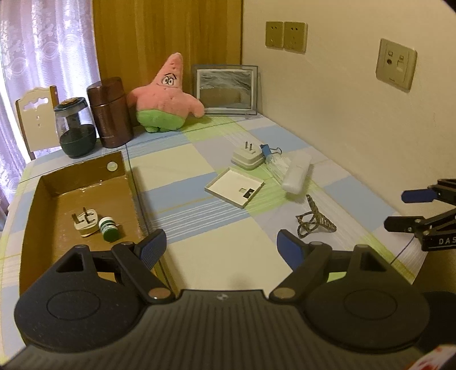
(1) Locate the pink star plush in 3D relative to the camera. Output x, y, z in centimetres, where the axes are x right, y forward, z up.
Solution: (-15.7, 53.6, 22.4)
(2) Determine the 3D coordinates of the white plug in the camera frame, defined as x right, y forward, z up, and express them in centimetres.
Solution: (-24.0, 31.3, -7.4)
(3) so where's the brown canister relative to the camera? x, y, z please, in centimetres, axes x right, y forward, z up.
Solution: (-30.5, 50.3, 18.5)
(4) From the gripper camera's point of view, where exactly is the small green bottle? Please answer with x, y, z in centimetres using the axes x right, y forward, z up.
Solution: (-18.1, 30.2, -7.9)
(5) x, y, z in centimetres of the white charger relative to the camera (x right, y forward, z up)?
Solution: (5.5, 45.6, 5.2)
